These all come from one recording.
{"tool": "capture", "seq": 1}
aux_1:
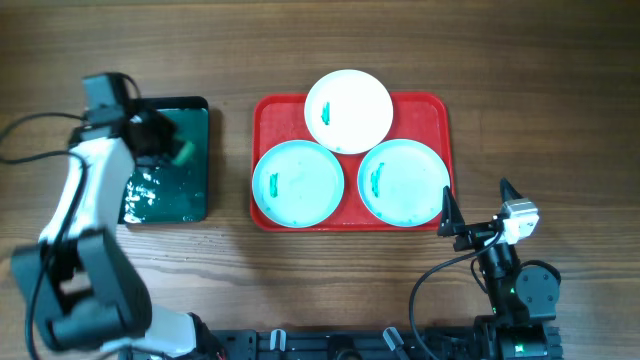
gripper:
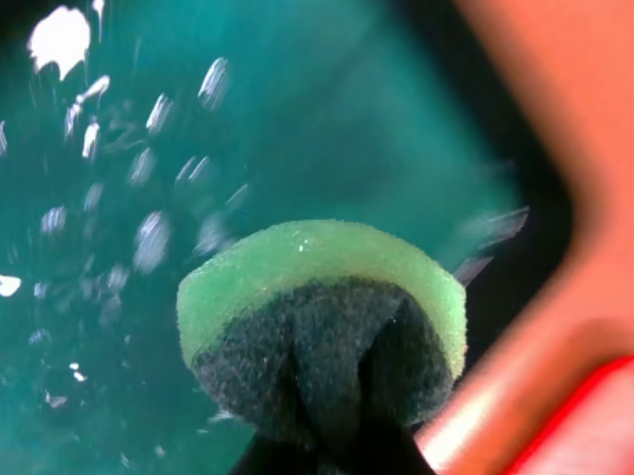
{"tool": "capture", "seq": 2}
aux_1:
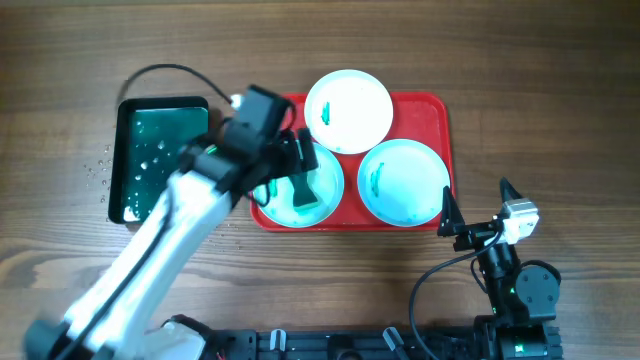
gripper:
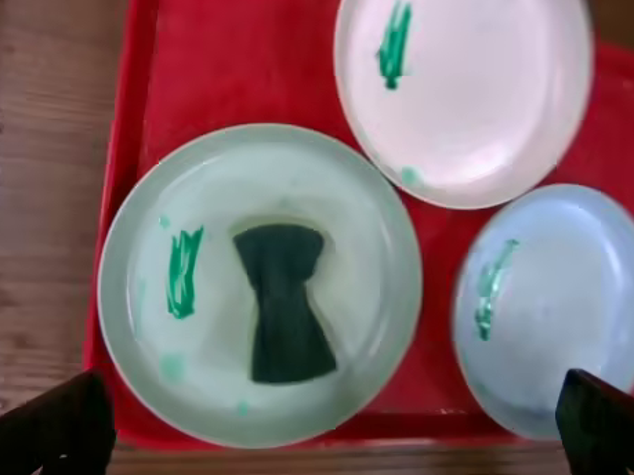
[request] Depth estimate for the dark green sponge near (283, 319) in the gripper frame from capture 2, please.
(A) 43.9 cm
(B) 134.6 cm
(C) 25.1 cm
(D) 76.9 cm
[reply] C
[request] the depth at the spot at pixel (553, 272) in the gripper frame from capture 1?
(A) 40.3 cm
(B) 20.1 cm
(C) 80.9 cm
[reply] B
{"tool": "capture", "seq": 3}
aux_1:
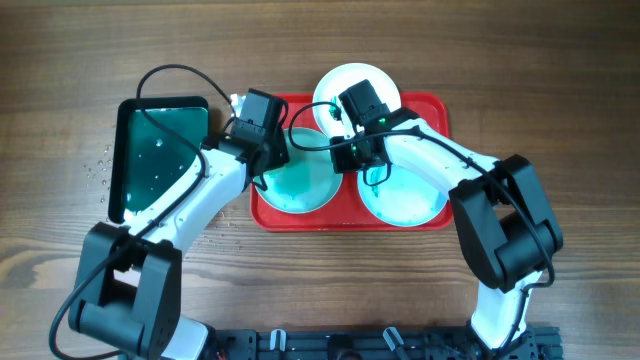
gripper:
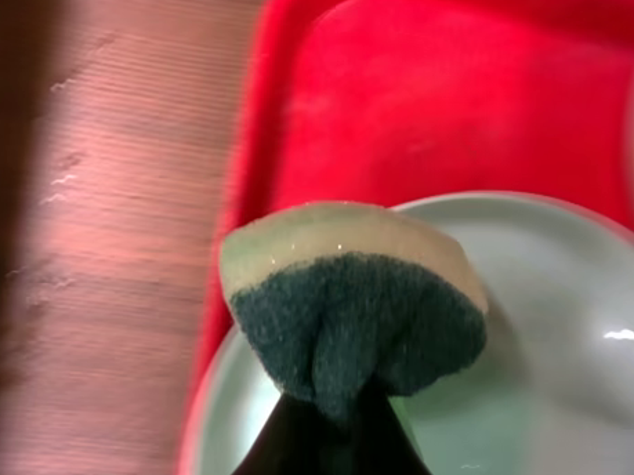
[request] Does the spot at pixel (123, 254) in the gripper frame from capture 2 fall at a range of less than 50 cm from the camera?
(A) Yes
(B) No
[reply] A
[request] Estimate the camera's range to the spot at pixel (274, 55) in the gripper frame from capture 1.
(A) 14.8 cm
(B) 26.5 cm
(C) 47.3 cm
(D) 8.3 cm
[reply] A
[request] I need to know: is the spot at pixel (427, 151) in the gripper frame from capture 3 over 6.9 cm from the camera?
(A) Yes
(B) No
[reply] A
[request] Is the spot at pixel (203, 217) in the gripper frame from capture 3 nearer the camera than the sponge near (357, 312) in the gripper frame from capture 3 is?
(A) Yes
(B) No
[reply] B
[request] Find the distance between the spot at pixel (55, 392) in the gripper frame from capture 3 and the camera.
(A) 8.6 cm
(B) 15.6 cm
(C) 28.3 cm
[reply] B
